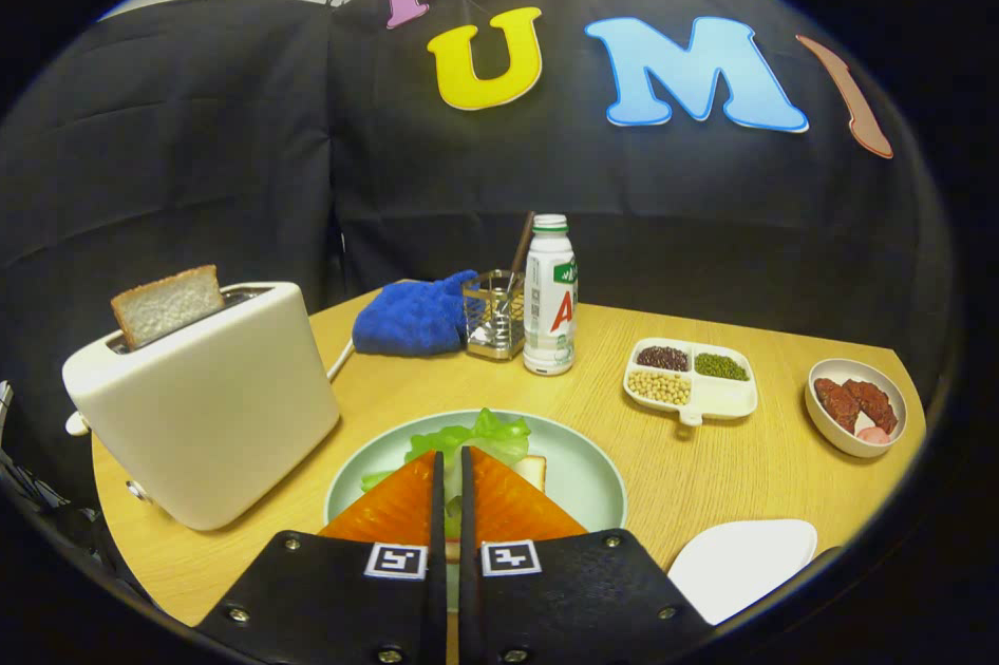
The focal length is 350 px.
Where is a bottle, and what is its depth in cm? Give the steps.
Position in the image: (552, 298)
Endpoints: (524, 294), (577, 294)
Apparent size = 577 - 524 = 53 px
True size ≈ 5.9 cm
Depth = focal length · true size / apparent size = 350 · 5.9 / 53 = 39.0 cm
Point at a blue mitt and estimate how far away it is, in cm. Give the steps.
Position in the image: (416, 316)
Endpoints: (353, 329), (464, 310)
Apparent size = √((464 - 353)² + (329 - 310)²) = 113 px
True size ≈ 15.6 cm
Depth = focal length · true size / apparent size = 350 · 15.6 / 113 = 48.3 cm
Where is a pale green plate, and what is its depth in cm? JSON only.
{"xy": [587, 472], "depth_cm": 22.0}
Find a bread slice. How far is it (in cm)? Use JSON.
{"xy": [168, 303], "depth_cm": 19.6}
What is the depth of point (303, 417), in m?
0.261
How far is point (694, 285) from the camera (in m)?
0.477
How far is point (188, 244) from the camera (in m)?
0.695
